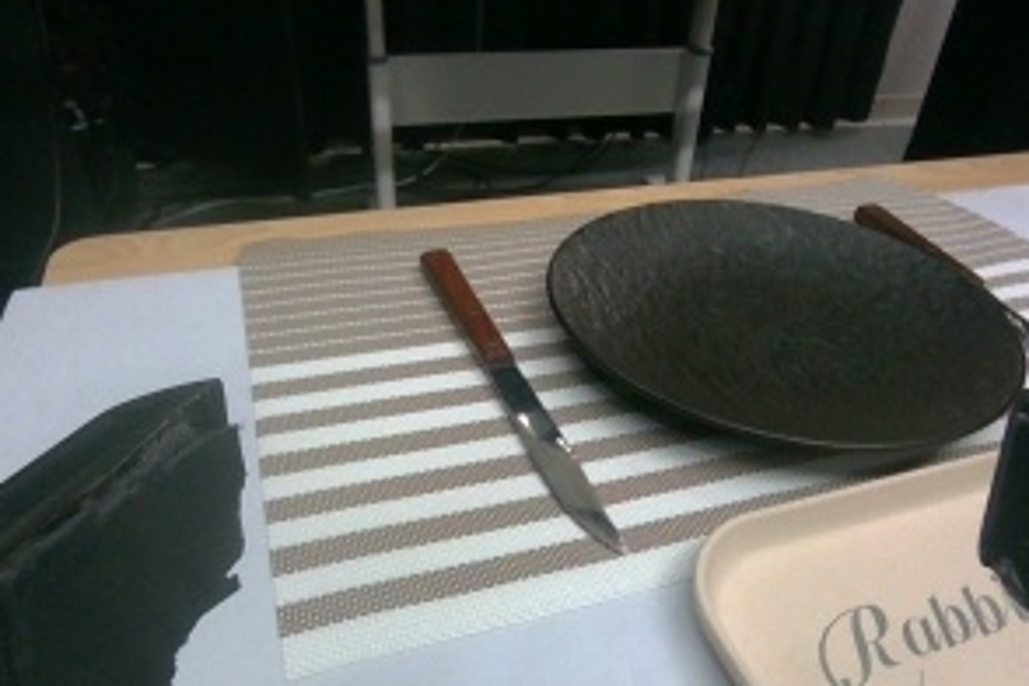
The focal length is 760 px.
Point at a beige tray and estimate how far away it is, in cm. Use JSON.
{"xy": [845, 582], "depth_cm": 24.0}
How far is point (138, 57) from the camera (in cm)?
166.7
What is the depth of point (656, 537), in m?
0.255
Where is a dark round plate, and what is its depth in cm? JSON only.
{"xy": [757, 313], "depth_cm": 36.1}
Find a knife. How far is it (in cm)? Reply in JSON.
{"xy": [547, 446], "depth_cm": 28.6}
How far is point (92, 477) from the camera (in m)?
0.069
